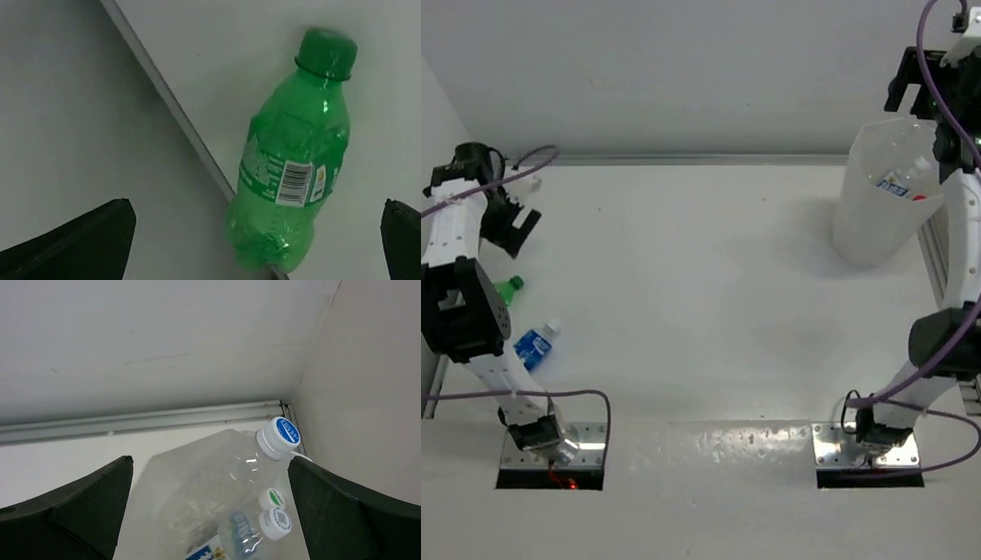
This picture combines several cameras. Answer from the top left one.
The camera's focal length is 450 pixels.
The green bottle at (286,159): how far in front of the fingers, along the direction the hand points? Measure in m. About 0.075 metres.
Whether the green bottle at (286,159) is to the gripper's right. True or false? True.
